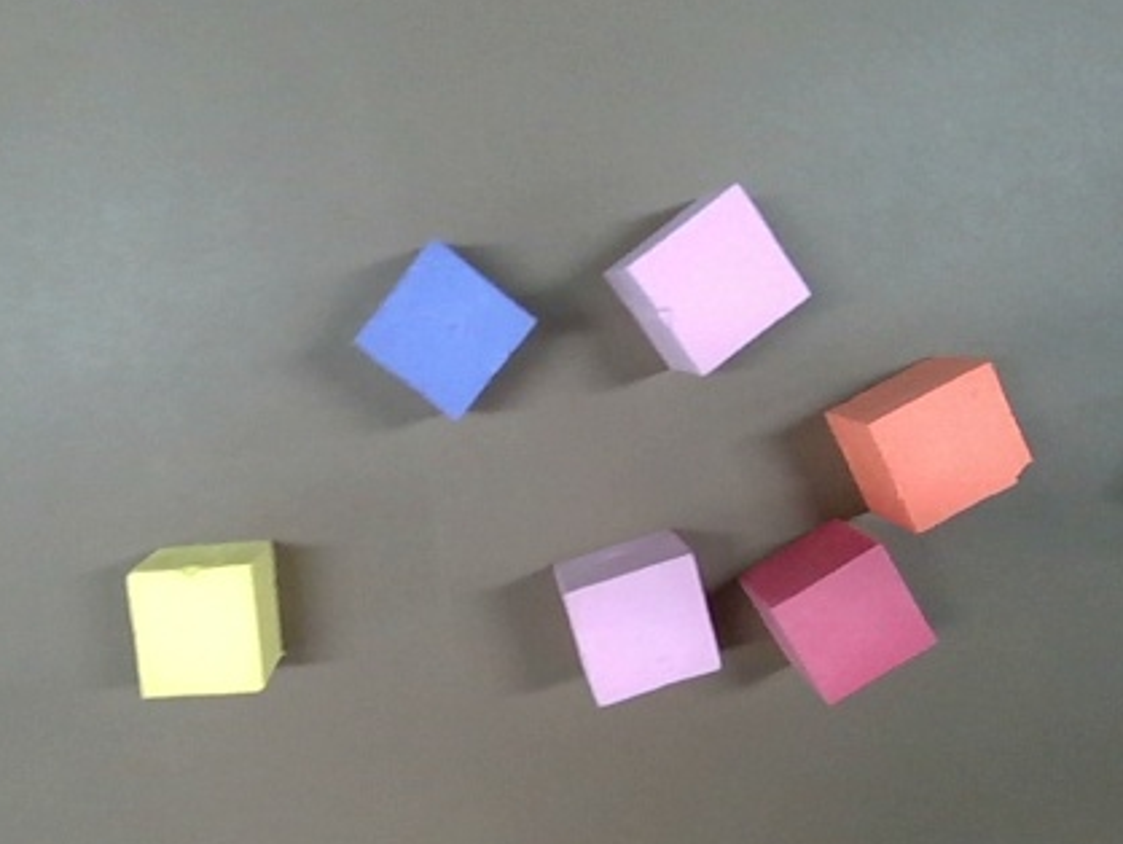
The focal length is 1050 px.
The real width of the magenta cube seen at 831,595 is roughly 6.4 centimetres.
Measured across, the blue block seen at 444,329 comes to 5.7 centimetres.
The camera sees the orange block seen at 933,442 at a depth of 47.8 centimetres.
